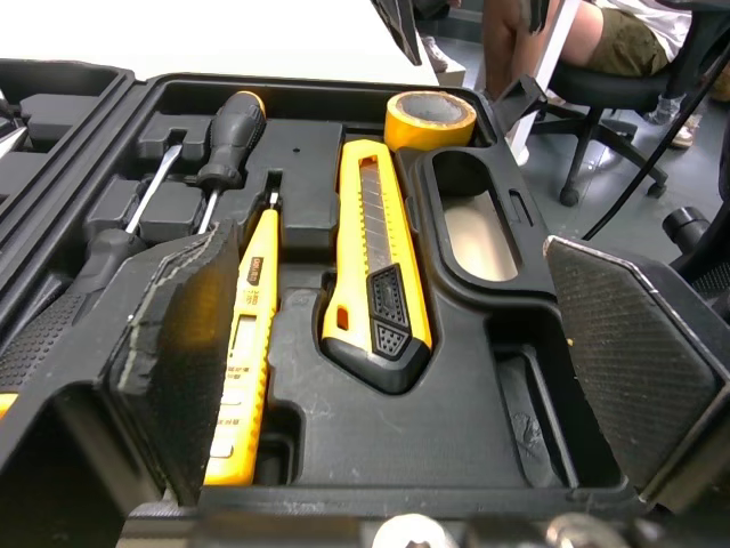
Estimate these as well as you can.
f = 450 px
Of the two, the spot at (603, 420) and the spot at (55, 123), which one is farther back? spot at (55, 123)
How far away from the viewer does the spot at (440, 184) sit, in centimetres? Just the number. 22.2
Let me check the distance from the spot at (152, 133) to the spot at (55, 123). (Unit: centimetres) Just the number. 4.5
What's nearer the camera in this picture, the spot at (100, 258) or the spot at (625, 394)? spot at (625, 394)
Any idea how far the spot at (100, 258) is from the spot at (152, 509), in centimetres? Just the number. 11.8
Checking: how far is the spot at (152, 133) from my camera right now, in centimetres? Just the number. 22.1
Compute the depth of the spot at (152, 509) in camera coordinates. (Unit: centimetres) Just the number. 6.8
